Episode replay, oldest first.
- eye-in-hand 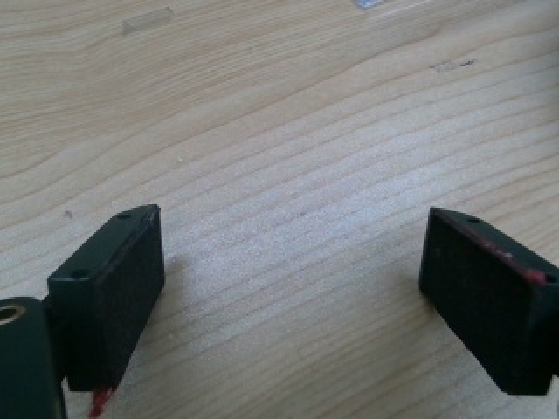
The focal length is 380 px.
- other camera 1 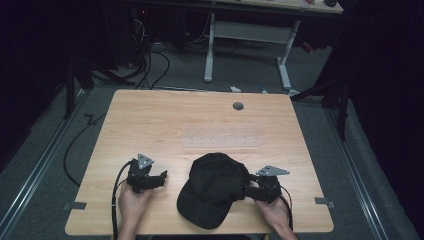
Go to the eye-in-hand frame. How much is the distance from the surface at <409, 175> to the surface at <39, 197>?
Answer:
11.8cm
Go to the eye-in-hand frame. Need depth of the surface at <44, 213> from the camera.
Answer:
11.0cm
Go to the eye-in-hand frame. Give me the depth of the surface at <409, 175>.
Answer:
12.5cm
